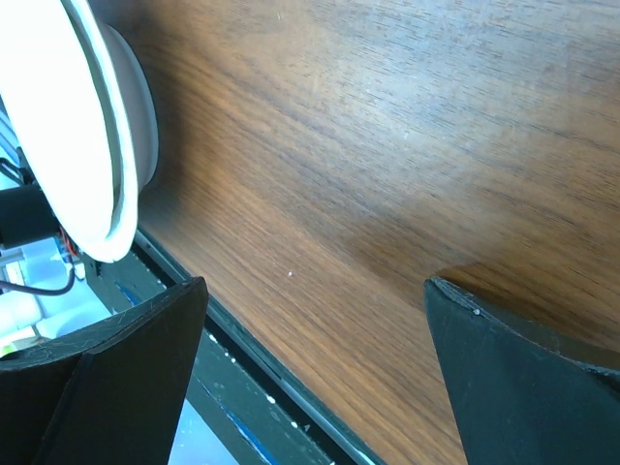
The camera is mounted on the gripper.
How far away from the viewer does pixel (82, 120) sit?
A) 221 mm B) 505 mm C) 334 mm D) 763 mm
A)
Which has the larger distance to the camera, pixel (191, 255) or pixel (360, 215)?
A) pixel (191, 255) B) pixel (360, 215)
A)
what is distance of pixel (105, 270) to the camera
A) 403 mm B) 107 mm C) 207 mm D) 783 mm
A)
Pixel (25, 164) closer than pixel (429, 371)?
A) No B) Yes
A)
